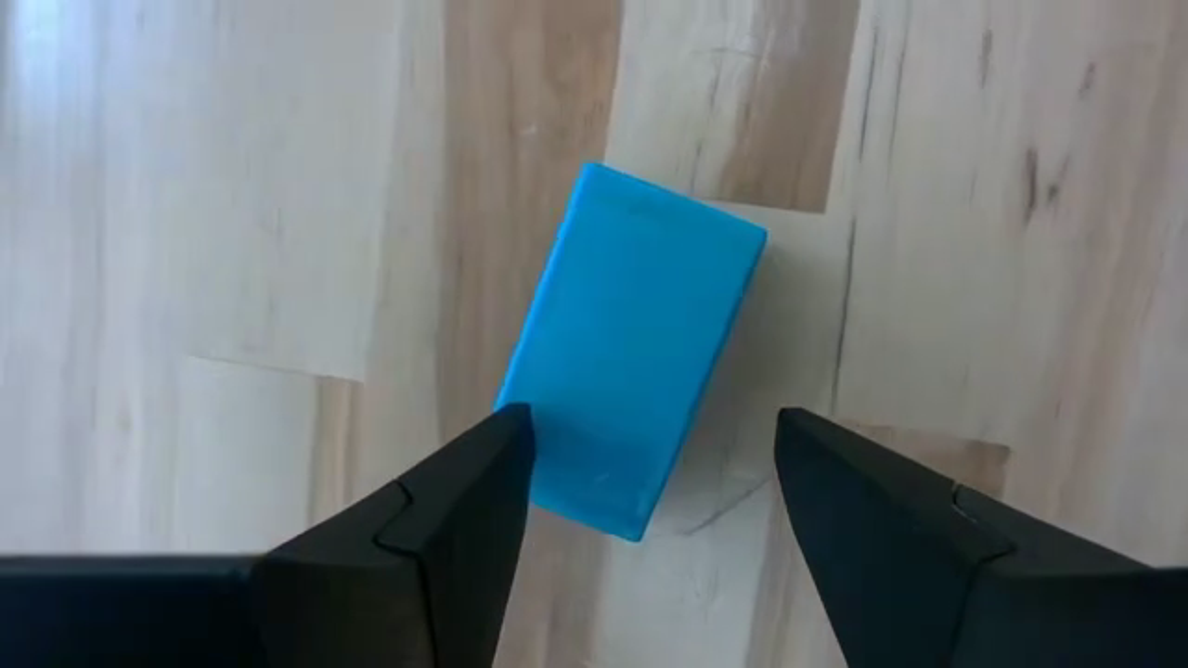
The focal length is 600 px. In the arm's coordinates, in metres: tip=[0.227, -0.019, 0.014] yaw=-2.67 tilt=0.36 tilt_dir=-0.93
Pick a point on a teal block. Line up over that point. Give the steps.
Teal block: pixel (632, 351)
Spot straight below the gripper: (653, 443)
Offset right in the picture ≈ -0.004 m
Offset up in the picture ≈ 0.017 m
Picture right, in the arm's axes = (cos(yaw), sin(yaw)) = (cos(-2.67), sin(-2.67)) = (-0.891, -0.454)
Picture up, in the arm's axes = (-sin(yaw), cos(yaw)) = (0.454, -0.891)
Move = offset right * picture right + offset up * picture up = -0.004 * (-0.891, -0.454) + 0.017 * (0.454, -0.891) = (0.011, -0.013) m
Goal = tip + move = (0.227, -0.019) + (0.011, -0.013) = (0.238, -0.032) m
Length of the move = sqrt(0.011^2 + (-0.013)^2) = 0.017 m
Lined up before the move (within 0.02 m)? 0.017 < 0.02, so yes
